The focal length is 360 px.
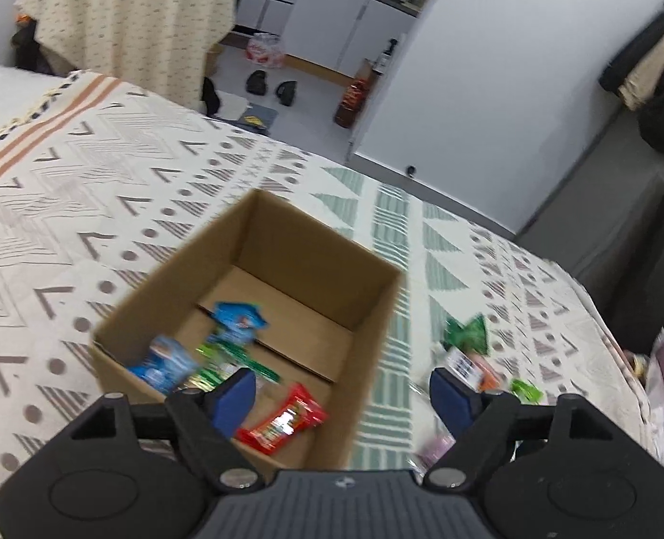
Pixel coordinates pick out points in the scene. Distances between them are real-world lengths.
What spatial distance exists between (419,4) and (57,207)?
115.31 inches

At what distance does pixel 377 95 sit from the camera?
1.44 metres

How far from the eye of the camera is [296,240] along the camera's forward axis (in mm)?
320

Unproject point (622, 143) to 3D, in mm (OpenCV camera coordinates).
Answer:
(1193, -547, 1034)

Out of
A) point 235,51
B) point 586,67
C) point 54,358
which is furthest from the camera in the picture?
point 235,51

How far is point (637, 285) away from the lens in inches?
21.75

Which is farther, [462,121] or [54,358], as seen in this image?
[462,121]

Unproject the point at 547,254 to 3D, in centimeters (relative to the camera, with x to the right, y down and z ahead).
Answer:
(95.1, -7.9, 136.6)

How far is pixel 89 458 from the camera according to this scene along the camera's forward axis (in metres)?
0.05

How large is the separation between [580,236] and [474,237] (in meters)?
0.96

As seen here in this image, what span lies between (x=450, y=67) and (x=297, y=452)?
143.7cm

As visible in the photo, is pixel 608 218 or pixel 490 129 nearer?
pixel 608 218

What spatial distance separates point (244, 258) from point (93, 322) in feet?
0.53

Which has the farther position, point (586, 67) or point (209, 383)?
point (586, 67)

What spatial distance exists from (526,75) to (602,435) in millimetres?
1541

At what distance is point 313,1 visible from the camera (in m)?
2.00

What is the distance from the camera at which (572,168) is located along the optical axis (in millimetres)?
1342

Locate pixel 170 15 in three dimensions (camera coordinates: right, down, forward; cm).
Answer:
(-35.4, -55.5, 56.6)

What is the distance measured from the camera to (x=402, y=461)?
0.906ft

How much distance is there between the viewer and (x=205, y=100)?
4.489ft

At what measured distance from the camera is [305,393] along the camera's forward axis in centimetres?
26.9

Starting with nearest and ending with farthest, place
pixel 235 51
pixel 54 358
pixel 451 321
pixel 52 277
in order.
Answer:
pixel 54 358 < pixel 52 277 < pixel 451 321 < pixel 235 51

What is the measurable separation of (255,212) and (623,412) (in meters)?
0.59
